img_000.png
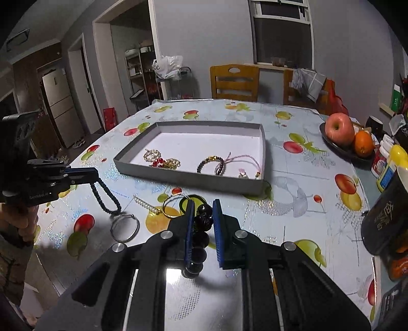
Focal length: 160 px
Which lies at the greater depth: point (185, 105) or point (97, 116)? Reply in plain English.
point (97, 116)
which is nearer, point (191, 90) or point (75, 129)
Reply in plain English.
Point (191, 90) is in front.
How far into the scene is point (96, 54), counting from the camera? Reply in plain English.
Point (96, 54) sits about 4.7ft away.
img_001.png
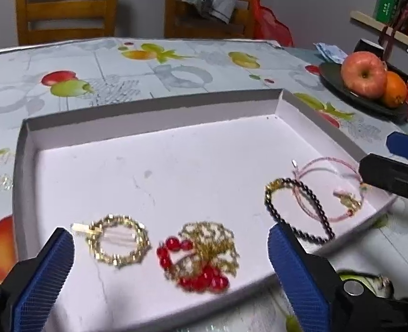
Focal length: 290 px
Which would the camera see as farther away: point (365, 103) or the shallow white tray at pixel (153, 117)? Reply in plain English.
Point (365, 103) is further.
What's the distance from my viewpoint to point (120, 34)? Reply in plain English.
3.9ft or so.
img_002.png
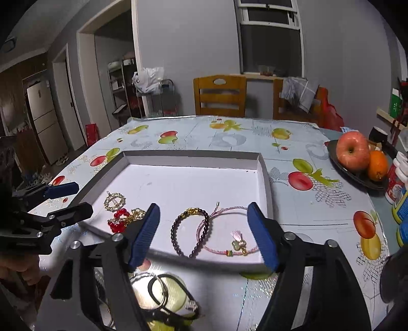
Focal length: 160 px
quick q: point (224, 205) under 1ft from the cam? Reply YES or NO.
YES
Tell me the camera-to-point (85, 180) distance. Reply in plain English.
Point (85, 180) sits about 1.0ft away.
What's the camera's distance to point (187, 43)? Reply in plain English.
3.2ft.
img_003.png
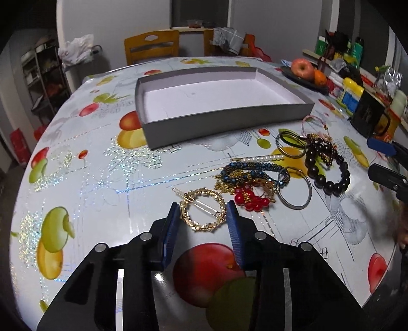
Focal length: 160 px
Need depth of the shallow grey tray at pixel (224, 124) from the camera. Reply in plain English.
It's roughly 0.6ft from the lens.
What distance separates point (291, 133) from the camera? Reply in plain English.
It's 0.7ft away.
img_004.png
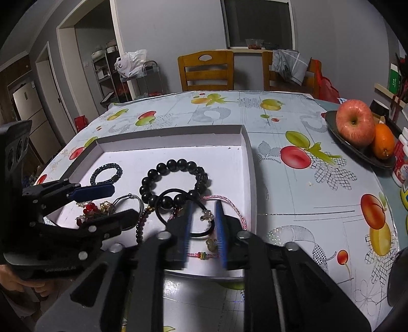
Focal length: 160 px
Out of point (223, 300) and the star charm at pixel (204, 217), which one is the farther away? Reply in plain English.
The more distant is the star charm at pixel (204, 217).
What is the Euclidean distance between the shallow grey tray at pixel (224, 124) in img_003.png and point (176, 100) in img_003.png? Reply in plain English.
That's roughly 0.4ft.
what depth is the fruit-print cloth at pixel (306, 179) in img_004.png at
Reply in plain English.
Approximately 0.6ft.
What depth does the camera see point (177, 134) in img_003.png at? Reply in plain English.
Around 0.6ft.
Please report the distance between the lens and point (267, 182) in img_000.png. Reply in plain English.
Maybe 0.8ft.
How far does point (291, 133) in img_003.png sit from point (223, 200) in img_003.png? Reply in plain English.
Just about 0.5ft.
